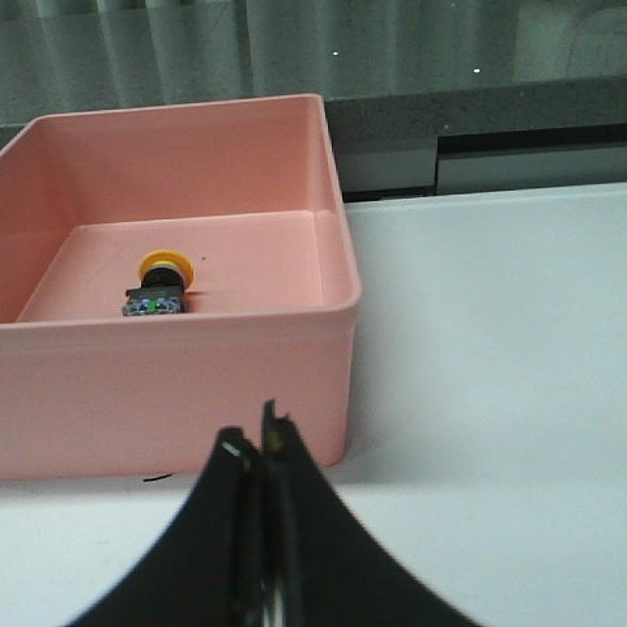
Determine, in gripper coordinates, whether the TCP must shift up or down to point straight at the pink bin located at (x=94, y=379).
down
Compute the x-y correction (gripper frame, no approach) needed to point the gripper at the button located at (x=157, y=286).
6.4 cm to the left; 7.0 cm down
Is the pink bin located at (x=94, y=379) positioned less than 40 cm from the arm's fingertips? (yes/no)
yes
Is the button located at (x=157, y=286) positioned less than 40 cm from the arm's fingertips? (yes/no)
yes
